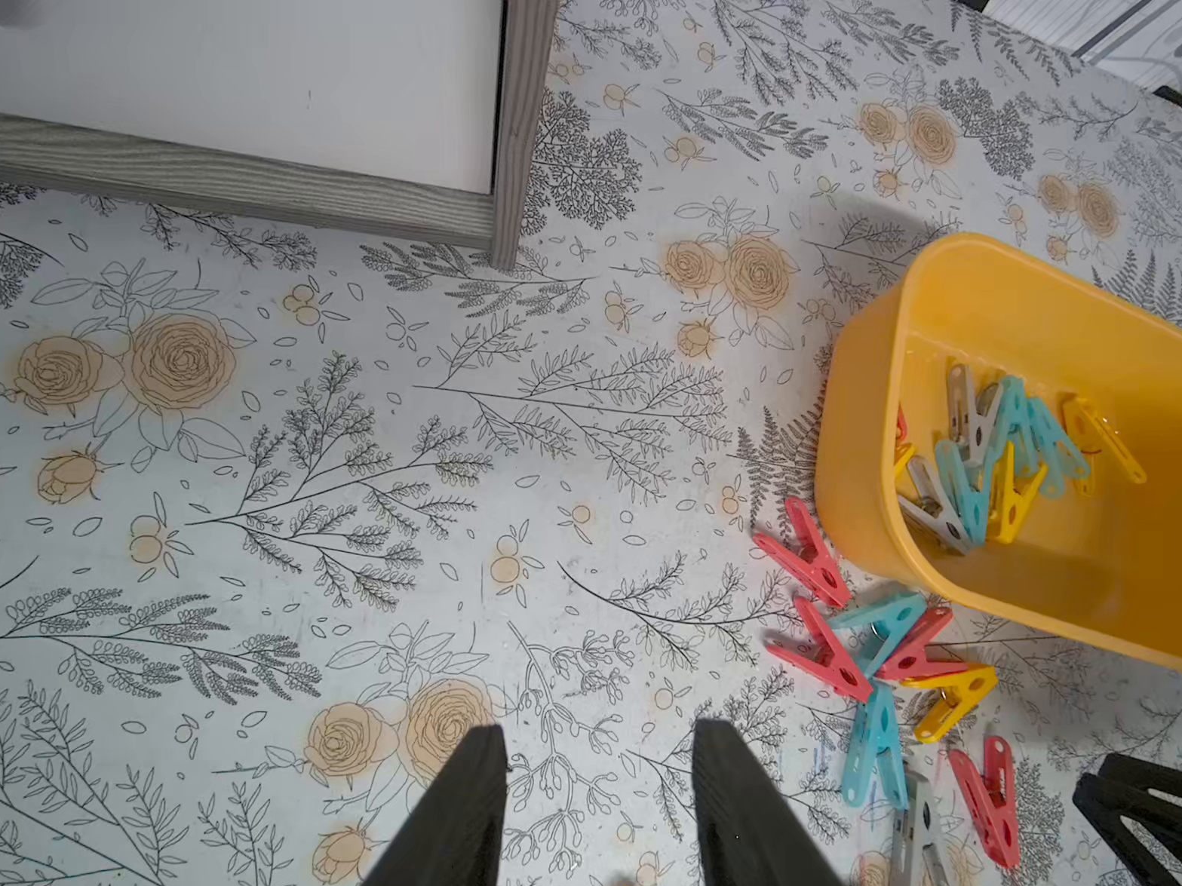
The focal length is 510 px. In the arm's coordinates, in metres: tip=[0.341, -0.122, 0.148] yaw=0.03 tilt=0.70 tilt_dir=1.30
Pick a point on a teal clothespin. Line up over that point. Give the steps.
Teal clothespin: at (873, 755)
Going straight down, the gripper lands at: (514, 635)
Error right in the image ≈ 0.174 m
Error up in the image ≈ -0.057 m
Image right, in the arm's axes = (cos(yaw), sin(yaw)) = (cos(0.03), sin(0.03)) = (1.000, 0.030)
Image up, in the arm's axes = (-sin(yaw), cos(yaw)) = (-0.030, 1.000)
Move = error right · image right + error up · image up = 0.174 · (1.000, 0.030) + (-0.057) · (-0.030, 1.000) = (0.176, -0.052) m
Target = tip + move = (0.341, -0.122) + (0.176, -0.052) = (0.517, -0.174) m
Distance to move = √(0.176² + (-0.052)²) = 0.184 m
Already lined up (within 0.02 m)? 0.184 ≥ 0.02, so no
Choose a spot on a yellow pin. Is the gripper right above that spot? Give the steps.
Yellow pin: at (968, 686)
Going straight down, the gripper lands at: (514, 635)
Error right in the image ≈ 0.237 m
Error up in the image ≈ -0.031 m
Image right, in the arm's axes = (cos(yaw), sin(yaw)) = (cos(0.03), sin(0.03)) = (1.000, 0.030)
Image up, in the arm's axes = (-sin(yaw), cos(yaw)) = (-0.030, 1.000)
Move = error right · image right + error up · image up = 0.237 · (1.000, 0.030) + (-0.031) · (-0.030, 1.000) = (0.238, -0.024) m
Target = tip + move = (0.341, -0.122) + (0.238, -0.024) = (0.579, -0.146) m
Distance to move = √(0.238² + (-0.024)²) = 0.239 m
Lined up (within 0.02 m)? 0.239 ≥ 0.02, so no
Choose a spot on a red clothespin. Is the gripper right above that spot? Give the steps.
Red clothespin: at (812, 567)
Going straight down, the gripper lands at: (514, 635)
Error right in the image ≈ 0.145 m
Error up in the image ≈ 0.027 m
Image right, in the arm's axes = (cos(yaw), sin(yaw)) = (cos(0.03), sin(0.03)) = (1.000, 0.030)
Image up, in the arm's axes = (-sin(yaw), cos(yaw)) = (-0.030, 1.000)
Move = error right · image right + error up · image up = 0.145 · (1.000, 0.030) + 0.027 · (-0.030, 1.000) = (0.144, 0.031) m
Target = tip + move = (0.341, -0.122) + (0.144, 0.031) = (0.485, -0.091) m
Distance to move = √(0.144² + 0.031²) = 0.147 m
Lined up (within 0.02 m)? 0.147 ≥ 0.02, so no
